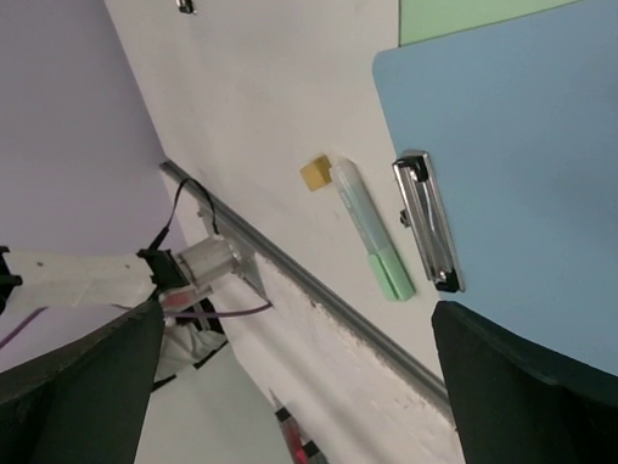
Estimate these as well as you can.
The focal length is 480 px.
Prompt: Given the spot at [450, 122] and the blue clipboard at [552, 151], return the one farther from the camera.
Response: spot at [450, 122]

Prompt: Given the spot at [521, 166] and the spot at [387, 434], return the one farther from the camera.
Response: spot at [387, 434]

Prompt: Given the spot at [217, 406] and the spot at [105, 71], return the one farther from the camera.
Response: spot at [217, 406]

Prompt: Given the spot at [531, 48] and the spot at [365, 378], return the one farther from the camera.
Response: spot at [365, 378]

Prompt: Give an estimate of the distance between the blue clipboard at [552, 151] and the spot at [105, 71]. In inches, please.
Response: 31.5

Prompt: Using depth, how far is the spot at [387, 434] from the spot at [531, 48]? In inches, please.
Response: 19.3

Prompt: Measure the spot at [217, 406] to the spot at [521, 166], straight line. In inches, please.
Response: 102.5

